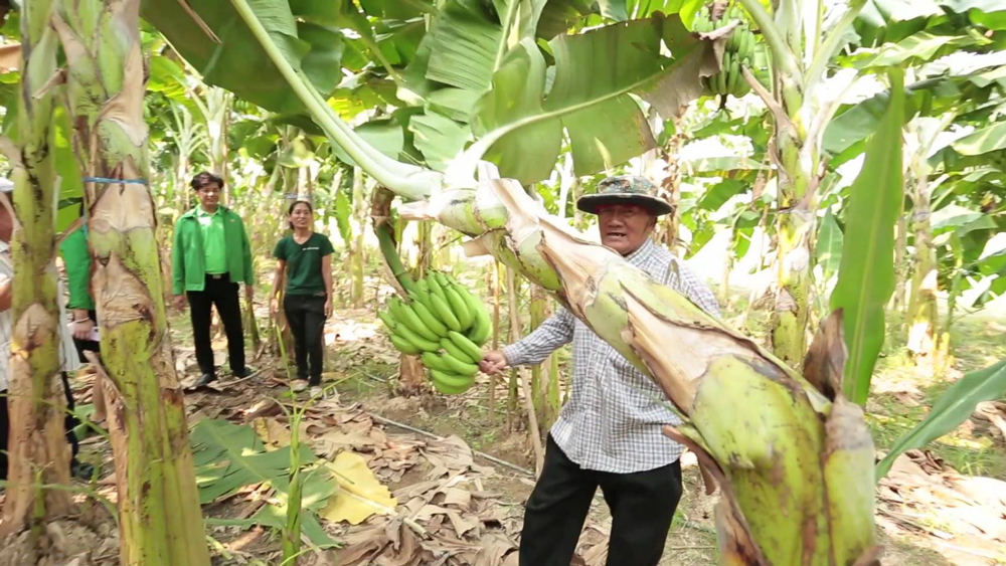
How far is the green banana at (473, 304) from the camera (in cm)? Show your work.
Edges: (456, 282), (479, 319)
Physical span: about 14.3 cm
Span in the image = sqrt((479 - 456)^2 + (319 - 282)^2) = 44 px
Focal length: about 550 px
Depth = focal length * physical span / span in the image = 550 * 14.3 / 44 = 178.8 cm
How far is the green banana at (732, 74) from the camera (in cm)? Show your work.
Edges: (735, 54), (733, 94)
Physical span: about 15.7 cm
Span in the image = sqrt((735 - 733)^2 + (94 - 54)^2) = 40 px
Depth = focal length * physical span / span in the image = 550 * 15.7 / 40 = 215.9 cm
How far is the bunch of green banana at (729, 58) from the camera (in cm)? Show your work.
Edges: (721, 17), (721, 97)
Physical span: about 31.3 cm
Span in the image = 97 - 17 = 80 px
Depth = focal length * physical span / span in the image = 550 * 31.3 / 80 = 215.2 cm
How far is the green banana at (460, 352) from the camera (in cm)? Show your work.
Edges: (440, 340), (477, 363)
Physical span: about 13.7 cm
Span in the image = sqrt((477 - 440)^2 + (363 - 340)^2) = 44 px
Depth = focal length * physical span / span in the image = 550 * 13.7 / 44 = 171.2 cm
